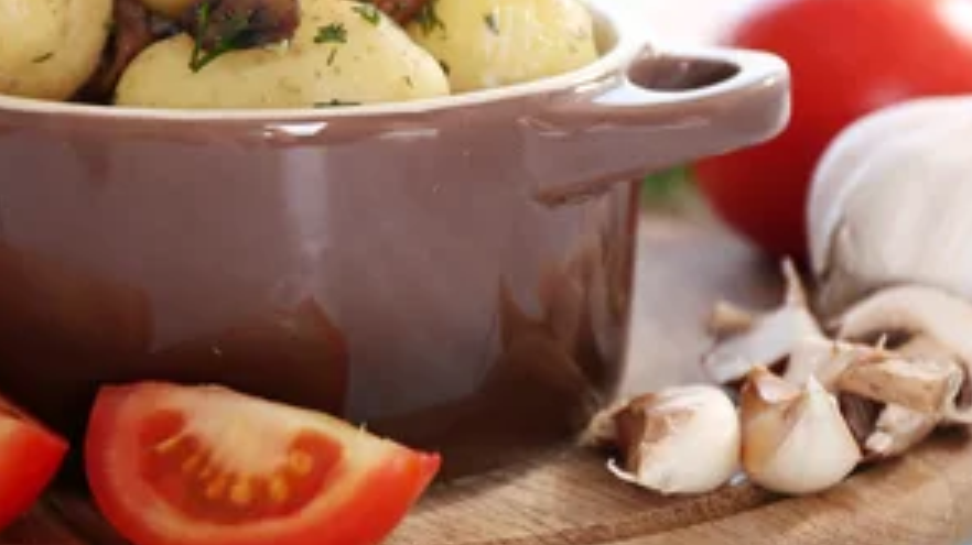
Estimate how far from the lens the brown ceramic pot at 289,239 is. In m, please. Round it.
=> 0.58 metres
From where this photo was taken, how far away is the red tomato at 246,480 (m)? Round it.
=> 0.55 metres
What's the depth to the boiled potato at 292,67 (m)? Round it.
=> 0.59 metres
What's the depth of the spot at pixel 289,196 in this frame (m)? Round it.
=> 0.58 metres
